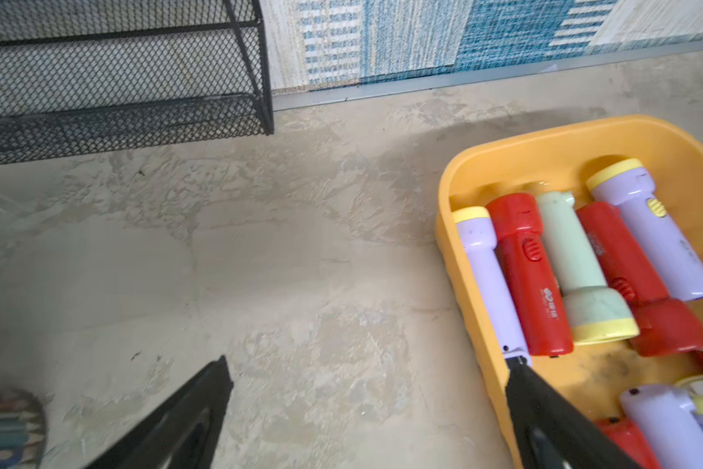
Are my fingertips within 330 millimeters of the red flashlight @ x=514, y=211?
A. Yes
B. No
A
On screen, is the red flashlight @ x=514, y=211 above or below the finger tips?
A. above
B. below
A
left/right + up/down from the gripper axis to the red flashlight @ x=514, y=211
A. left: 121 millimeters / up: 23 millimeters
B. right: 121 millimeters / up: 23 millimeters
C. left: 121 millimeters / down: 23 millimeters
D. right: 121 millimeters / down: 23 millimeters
D
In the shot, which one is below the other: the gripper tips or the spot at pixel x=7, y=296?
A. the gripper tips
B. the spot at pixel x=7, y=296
A
